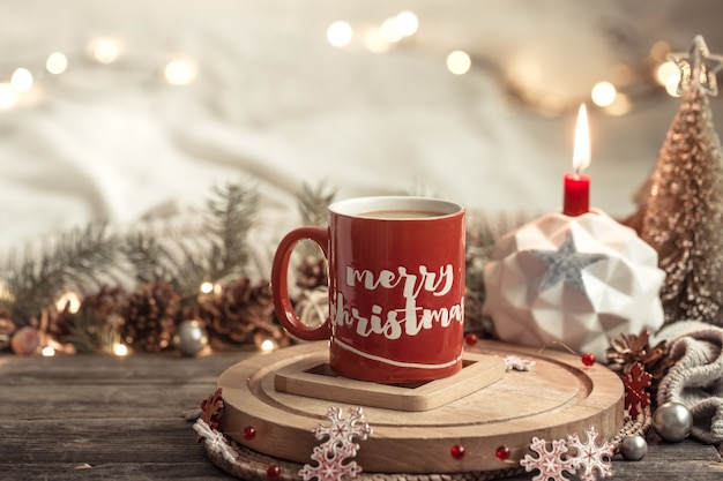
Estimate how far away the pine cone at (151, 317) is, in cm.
110.0
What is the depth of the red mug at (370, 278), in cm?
74.5
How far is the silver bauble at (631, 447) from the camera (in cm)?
72.3
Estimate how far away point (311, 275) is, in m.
1.104
